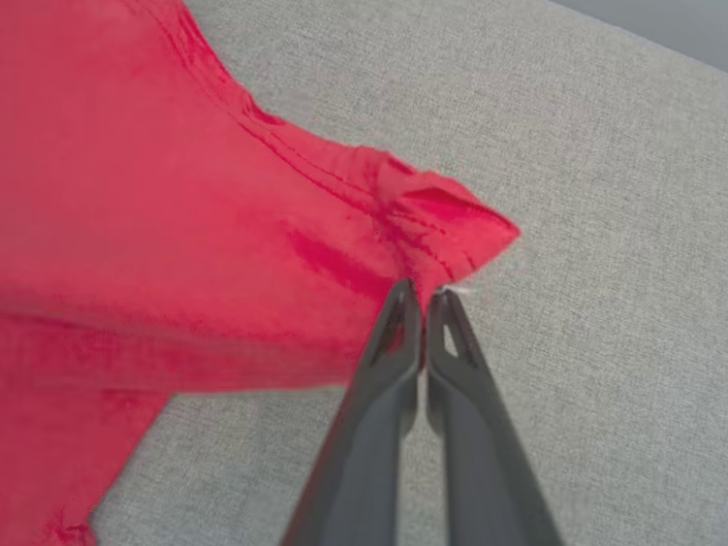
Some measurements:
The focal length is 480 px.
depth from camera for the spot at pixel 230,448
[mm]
around 204 millimeters
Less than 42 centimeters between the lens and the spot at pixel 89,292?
yep
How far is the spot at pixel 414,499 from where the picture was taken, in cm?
around 20.3 centimeters
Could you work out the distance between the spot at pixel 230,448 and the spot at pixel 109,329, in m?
around 0.069 meters
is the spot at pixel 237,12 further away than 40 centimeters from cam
nope
